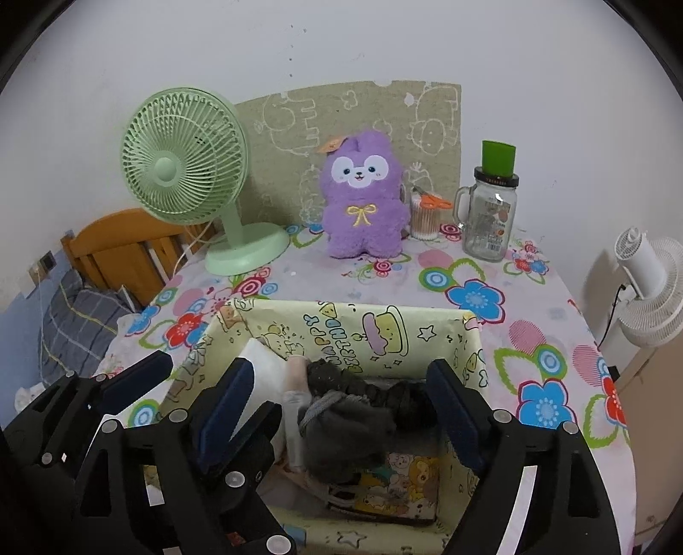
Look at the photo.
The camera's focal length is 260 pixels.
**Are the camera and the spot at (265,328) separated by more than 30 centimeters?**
nope

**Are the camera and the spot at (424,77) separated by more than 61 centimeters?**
nope

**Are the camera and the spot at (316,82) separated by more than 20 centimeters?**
yep

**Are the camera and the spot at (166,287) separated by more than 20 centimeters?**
yep

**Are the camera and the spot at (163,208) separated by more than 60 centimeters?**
nope

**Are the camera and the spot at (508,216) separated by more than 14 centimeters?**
yep

